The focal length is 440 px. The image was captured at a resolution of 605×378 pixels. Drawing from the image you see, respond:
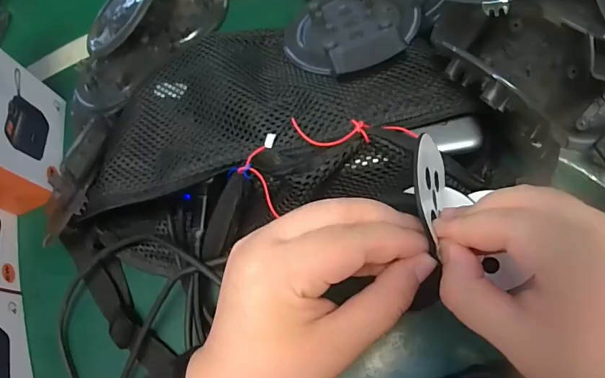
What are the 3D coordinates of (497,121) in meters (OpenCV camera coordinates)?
(0.108, -0.039, 0.229)

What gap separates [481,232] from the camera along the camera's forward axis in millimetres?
159

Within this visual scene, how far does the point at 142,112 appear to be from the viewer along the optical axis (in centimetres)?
27.5

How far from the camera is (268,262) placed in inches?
6.18

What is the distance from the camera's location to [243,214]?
24.9 centimetres

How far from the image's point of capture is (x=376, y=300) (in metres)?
0.169

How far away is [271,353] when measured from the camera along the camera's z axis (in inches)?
6.12

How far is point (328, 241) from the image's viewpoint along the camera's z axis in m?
0.161

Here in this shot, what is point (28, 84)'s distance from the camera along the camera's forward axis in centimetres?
31.3

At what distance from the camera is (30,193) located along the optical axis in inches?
12.29

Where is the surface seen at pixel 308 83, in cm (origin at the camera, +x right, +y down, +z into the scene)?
(0.3, -6.3, 25.8)
